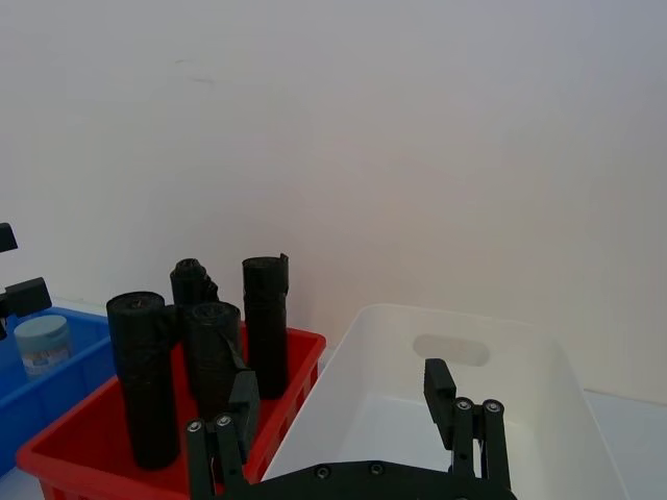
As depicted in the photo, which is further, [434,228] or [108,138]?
[108,138]

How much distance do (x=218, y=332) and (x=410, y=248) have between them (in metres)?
0.274

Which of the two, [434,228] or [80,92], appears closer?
[434,228]

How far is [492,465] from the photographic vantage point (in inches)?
4.74

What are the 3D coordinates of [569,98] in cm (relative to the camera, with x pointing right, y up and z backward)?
(23.6, 15.1, -40.4)

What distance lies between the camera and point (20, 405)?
1.211 ft

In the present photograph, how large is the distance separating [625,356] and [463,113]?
0.337 meters

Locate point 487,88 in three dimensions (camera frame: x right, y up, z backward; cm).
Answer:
(16.1, 16.9, -42.3)

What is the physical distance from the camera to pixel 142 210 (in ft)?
1.969

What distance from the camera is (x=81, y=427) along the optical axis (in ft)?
1.140

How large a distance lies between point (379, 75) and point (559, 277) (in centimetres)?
30.4

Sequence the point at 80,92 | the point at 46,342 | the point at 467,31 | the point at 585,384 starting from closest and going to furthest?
the point at 467,31, the point at 46,342, the point at 585,384, the point at 80,92

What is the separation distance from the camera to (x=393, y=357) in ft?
1.518

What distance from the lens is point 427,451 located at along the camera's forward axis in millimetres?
401

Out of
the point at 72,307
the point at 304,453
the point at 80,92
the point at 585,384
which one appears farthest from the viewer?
the point at 72,307

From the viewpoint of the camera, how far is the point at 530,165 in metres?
0.434

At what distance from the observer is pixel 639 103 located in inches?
15.30

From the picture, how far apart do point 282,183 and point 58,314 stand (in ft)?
1.068

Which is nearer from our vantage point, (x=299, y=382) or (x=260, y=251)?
(x=299, y=382)

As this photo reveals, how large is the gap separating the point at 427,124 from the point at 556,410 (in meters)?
0.312

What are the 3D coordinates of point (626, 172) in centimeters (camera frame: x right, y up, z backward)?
(29.8, 7.9, -41.0)

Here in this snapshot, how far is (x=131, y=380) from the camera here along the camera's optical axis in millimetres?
340

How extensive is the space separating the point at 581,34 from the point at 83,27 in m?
0.589
